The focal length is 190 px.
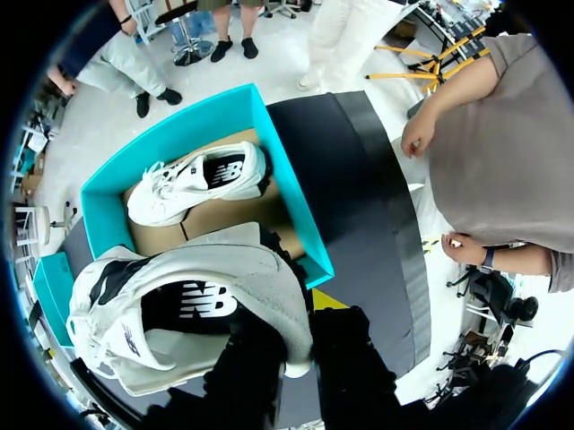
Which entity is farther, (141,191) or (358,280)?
(358,280)

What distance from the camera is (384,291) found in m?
0.419

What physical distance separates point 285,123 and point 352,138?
153 millimetres

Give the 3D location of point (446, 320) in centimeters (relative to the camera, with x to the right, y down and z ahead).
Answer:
(177.3, 122.0, 154.6)

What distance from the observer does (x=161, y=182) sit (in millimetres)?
235

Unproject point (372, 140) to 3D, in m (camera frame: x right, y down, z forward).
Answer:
(0.173, -0.194, 0.403)

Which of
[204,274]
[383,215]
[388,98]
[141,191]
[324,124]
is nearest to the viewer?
[204,274]

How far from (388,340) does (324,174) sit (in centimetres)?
50.5

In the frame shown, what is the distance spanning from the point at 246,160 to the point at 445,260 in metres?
1.955

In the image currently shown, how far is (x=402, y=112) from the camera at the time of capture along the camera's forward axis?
4.255 feet

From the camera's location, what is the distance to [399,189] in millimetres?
421

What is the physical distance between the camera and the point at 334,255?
38.9 centimetres

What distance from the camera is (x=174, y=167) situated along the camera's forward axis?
0.248 meters

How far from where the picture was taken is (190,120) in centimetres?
22.0

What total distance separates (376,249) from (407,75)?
166.2cm

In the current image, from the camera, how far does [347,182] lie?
1.282 feet

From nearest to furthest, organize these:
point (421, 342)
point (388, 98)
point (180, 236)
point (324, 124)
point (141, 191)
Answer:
point (141, 191)
point (180, 236)
point (324, 124)
point (421, 342)
point (388, 98)

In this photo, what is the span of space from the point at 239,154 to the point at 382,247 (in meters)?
0.365

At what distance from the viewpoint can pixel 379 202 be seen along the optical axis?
0.408m

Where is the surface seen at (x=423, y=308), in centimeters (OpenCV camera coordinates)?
(39.0, 28.0, 45.9)

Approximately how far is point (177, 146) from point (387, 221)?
472 millimetres

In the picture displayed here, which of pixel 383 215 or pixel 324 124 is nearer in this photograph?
pixel 324 124

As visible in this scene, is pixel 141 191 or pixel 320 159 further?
pixel 320 159
